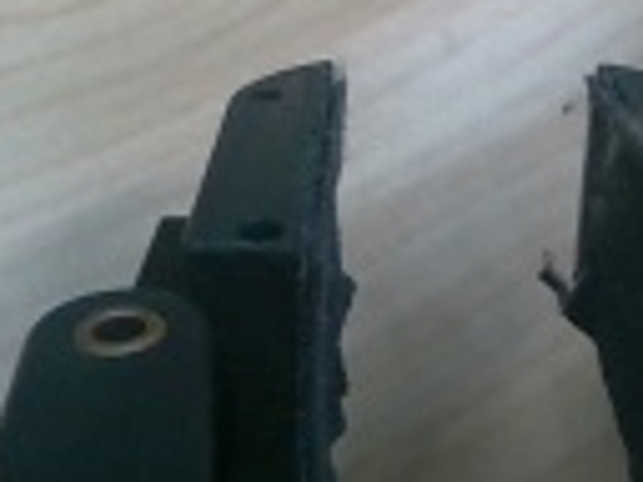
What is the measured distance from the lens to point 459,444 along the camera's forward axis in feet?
0.45

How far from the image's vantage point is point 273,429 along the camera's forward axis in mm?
79

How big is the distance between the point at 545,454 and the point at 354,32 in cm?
6.3

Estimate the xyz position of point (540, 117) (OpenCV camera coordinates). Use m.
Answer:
(0.031, -0.018, 0.153)

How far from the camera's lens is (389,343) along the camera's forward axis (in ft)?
0.46

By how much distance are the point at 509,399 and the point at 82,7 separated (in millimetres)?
79

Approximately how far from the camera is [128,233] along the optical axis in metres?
0.14

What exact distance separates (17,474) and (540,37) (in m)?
0.12

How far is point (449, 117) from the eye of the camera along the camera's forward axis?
151 mm

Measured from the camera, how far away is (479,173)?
5.84 inches

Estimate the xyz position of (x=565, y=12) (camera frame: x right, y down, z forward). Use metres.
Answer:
(0.037, -0.034, 0.160)

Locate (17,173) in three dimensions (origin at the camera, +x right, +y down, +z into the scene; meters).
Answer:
(-0.039, -0.009, 0.142)

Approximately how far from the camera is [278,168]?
3.35 inches

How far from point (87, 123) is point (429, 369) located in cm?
5.5

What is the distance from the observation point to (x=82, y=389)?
0.222ft

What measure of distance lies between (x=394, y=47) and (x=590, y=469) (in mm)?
63

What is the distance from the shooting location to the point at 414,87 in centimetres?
15.2
